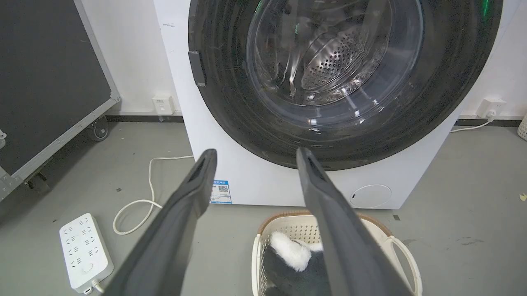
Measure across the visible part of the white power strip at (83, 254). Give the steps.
True span ≈ 11.4 cm
Edge pixels: (64, 259), (106, 249)
Apparent span = √((106 - 64)² + (259 - 249)²) = 43 px
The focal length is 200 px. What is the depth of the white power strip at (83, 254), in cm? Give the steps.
Depth = focal length × true span / apparent span = 200 × 11.4 / 43 = 53.0 cm
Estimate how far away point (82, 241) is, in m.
0.557
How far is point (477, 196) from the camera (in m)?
0.662
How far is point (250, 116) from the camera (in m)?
0.419
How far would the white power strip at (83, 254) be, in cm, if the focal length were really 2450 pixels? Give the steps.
Depth = focal length × true span / apparent span = 2450 × 11.4 / 43 = 649.5 cm
